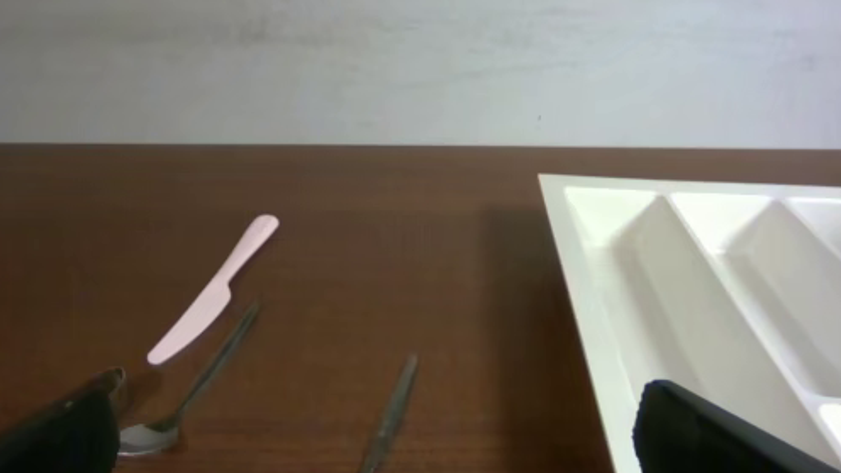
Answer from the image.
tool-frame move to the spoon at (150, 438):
Left: 11.7 cm, down: 15.1 cm, forward: 13.0 cm.
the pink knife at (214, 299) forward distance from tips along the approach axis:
24.6 cm.
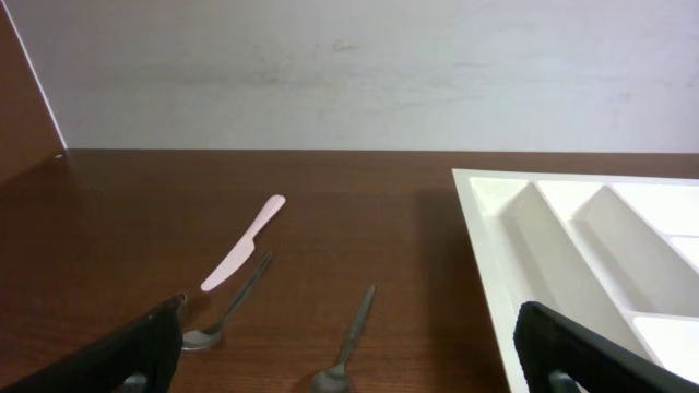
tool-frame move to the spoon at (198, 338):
Left: 12.1 cm, down: 15.1 cm, forward: 13.0 cm.
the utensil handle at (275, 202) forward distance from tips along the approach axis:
33.9 cm.
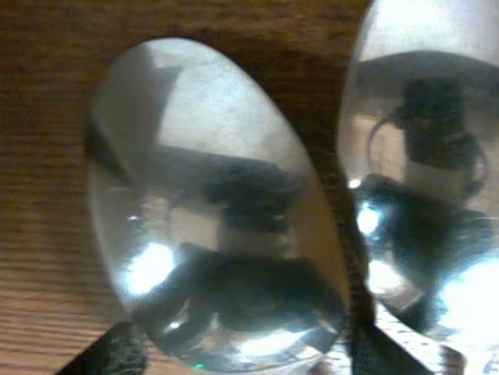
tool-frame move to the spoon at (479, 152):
Right: 3.6 cm, up: 5.0 cm, back: 1.2 cm.
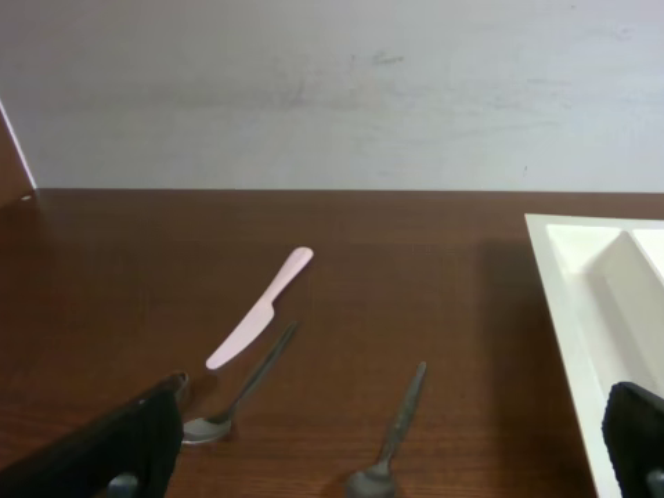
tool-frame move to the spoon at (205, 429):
Left: 11.9 cm, down: 15.1 cm, forward: 13.0 cm.
